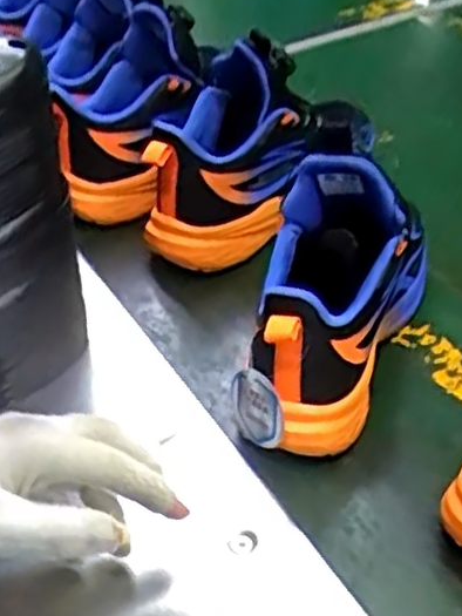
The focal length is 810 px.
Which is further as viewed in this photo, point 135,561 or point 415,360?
point 415,360

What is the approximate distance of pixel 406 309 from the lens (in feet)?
2.020

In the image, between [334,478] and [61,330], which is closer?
[334,478]

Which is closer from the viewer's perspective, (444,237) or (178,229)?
(178,229)

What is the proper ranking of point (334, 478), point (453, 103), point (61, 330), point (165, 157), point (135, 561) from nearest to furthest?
point (135, 561) → point (334, 478) → point (61, 330) → point (165, 157) → point (453, 103)

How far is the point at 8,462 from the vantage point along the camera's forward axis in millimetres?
355

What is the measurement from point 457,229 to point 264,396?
50.6 cm

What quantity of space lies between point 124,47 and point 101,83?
4.5cm

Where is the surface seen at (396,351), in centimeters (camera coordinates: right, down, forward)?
(12.2, 3.3, 60.2)

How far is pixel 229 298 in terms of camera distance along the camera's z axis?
2.147ft

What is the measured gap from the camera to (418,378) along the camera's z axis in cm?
57.2

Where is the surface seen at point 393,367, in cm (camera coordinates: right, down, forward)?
(11.7, 4.4, 58.9)

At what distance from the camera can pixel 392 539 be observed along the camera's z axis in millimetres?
459

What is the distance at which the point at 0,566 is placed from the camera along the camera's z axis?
43.1 centimetres

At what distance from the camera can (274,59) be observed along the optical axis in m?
0.669

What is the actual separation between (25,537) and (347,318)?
223mm

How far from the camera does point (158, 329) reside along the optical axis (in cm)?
62.7

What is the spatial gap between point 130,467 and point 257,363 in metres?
0.116

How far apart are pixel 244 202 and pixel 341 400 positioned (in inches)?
8.69

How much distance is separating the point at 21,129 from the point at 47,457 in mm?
207

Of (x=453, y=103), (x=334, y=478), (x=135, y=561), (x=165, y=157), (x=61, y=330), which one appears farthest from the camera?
(x=453, y=103)

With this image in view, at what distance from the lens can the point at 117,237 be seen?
742 mm

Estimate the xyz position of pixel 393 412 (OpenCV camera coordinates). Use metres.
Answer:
(0.112, 0.073, 0.559)
